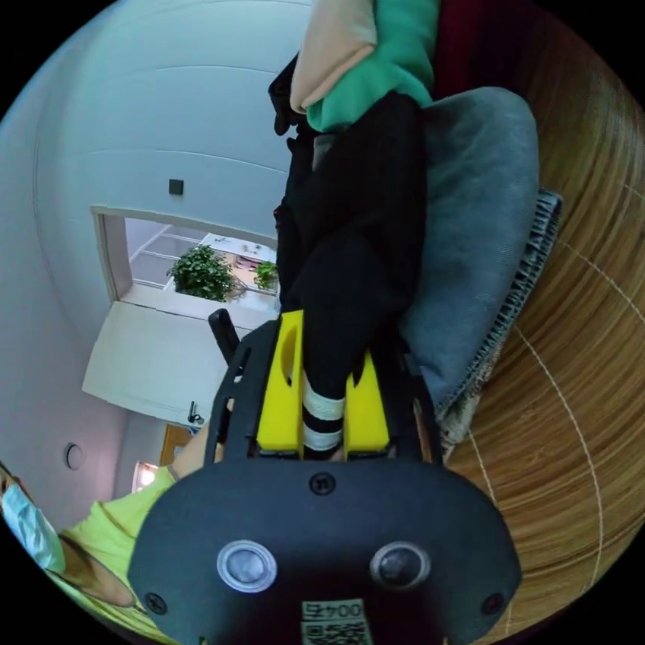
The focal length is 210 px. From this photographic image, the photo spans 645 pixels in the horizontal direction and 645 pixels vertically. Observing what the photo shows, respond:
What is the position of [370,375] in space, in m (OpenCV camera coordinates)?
(0.019, 0.021, 0.081)

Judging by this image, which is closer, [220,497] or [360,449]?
[220,497]

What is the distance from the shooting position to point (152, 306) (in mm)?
1337

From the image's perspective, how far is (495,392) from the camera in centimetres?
12.4

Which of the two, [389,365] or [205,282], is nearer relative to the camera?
[389,365]

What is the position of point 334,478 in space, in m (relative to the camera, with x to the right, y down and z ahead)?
(0.003, 0.040, 0.046)

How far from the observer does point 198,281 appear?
1659 millimetres

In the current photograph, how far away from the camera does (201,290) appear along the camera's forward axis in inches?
67.26

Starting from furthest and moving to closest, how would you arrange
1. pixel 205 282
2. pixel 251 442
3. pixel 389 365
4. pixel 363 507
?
1. pixel 205 282
2. pixel 389 365
3. pixel 251 442
4. pixel 363 507

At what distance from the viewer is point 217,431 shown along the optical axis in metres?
0.064

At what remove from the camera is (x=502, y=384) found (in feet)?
0.394

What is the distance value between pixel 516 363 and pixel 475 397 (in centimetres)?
4.5

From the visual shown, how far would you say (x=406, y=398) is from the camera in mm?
72

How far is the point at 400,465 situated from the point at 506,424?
133 millimetres

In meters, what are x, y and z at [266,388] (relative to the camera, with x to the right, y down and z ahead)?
(-0.021, 0.025, 0.078)

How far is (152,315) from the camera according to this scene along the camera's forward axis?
1.310 m

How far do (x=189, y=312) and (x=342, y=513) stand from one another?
1.787 meters

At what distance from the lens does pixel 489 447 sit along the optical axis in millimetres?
114

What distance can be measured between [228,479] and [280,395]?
0.035 metres

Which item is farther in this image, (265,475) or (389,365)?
(389,365)

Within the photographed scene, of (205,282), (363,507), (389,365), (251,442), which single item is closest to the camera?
(363,507)

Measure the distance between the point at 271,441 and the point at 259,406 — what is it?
0.55 inches

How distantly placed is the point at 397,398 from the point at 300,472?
4.3cm
